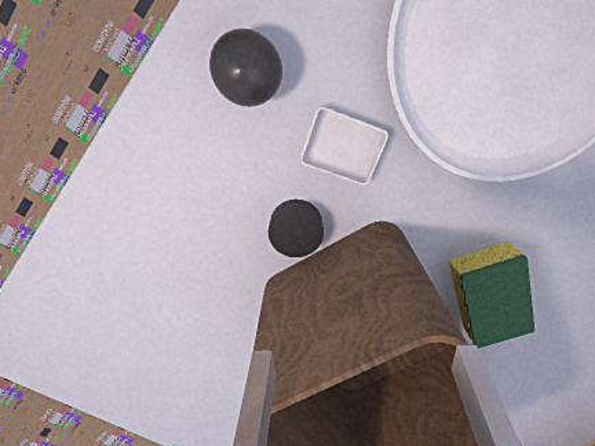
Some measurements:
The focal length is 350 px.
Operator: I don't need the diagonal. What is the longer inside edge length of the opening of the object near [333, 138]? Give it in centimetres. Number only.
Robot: 7
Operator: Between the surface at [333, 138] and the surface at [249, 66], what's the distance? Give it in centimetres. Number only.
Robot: 11
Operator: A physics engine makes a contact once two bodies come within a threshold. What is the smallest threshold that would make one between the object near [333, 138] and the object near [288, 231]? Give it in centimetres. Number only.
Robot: 4
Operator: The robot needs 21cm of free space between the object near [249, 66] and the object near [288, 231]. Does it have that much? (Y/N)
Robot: N
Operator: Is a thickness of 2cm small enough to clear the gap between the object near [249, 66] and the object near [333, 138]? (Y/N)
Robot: Y
